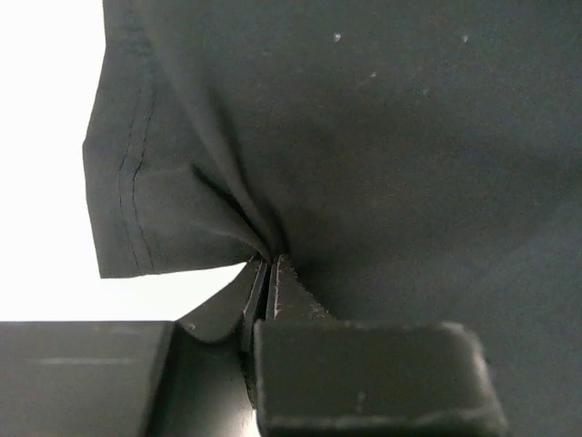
Do we move right or left to line up with the cloth at 391,145? -> right
Range to the cloth at 391,145? [inches] No need to be exact. -> 5 in
